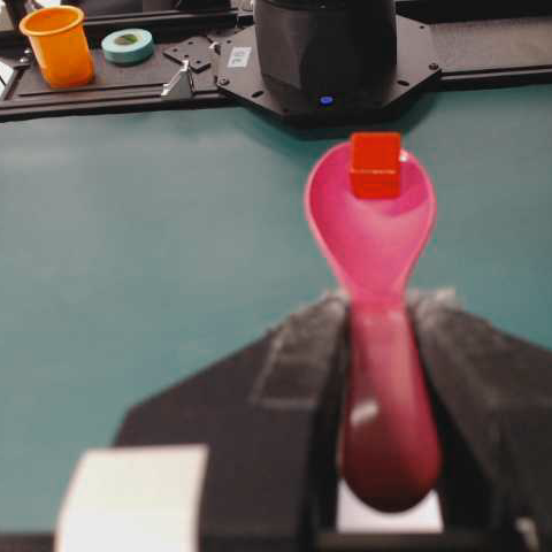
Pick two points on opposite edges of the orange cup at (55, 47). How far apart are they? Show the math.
Physical span: about 5.1 cm
Edge pixels: (33, 52), (86, 42)
Span in the image = sqrt((86 - 33)^2 + (52 - 42)^2) = 54 px
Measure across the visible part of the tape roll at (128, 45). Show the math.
Physical span: about 5.3 cm
Edge pixels: (101, 47), (154, 47)
Span in the image = 154 - 101 = 53 px
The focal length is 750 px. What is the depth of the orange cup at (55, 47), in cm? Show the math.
Distance from the camera = focal length * physical span / span in the image = 750 * 5.1 / 54 = 70.8 cm
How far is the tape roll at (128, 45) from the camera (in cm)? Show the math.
Distance from the camera = focal length * physical span / span in the image = 750 * 5.3 / 53 = 75.0 cm
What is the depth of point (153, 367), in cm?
46.3
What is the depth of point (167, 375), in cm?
45.8
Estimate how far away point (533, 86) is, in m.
0.689
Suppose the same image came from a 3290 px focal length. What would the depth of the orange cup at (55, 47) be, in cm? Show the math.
Distance from the camera = focal length * physical span / span in the image = 3290 * 5.1 / 54 = 310.7 cm
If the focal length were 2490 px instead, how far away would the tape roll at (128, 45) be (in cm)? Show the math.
Distance from the camera = focal length * physical span / span in the image = 2490 * 5.3 / 53 = 249.0 cm
